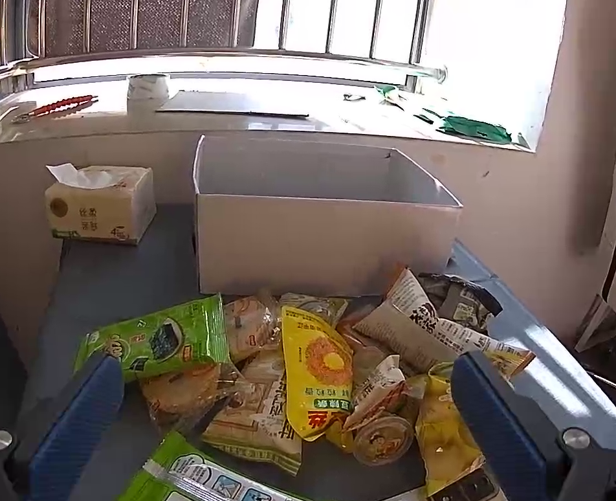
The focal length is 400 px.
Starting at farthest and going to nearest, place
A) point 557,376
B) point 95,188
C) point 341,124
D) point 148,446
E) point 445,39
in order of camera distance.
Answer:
point 445,39 → point 341,124 → point 95,188 → point 557,376 → point 148,446

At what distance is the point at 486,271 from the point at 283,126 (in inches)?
15.35

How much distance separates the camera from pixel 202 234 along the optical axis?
386mm

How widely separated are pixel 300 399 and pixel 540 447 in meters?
0.228

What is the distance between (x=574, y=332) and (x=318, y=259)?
1379 mm

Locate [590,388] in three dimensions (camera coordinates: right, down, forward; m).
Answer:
(0.323, 0.158, 0.349)

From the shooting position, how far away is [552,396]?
0.341 meters

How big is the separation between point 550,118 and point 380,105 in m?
0.410

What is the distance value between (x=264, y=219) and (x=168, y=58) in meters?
0.726

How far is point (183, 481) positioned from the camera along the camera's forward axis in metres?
0.226

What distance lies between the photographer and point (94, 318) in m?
0.364

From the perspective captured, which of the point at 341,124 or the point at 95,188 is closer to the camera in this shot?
the point at 95,188

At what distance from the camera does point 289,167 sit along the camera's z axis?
57.0 cm

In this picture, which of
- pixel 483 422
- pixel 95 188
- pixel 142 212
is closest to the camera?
pixel 483 422

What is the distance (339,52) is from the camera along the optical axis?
989mm

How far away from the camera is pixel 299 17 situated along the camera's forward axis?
910 millimetres

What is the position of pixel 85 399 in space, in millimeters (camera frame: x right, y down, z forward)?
(-53, 36, 80)

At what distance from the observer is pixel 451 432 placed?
0.820 feet

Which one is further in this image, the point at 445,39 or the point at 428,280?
the point at 445,39

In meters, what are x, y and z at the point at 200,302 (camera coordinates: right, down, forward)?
(-0.092, 0.045, 0.331)

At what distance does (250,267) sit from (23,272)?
0.487 meters

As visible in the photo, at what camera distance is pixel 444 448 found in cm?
24.5

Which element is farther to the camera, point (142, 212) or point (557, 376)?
point (142, 212)
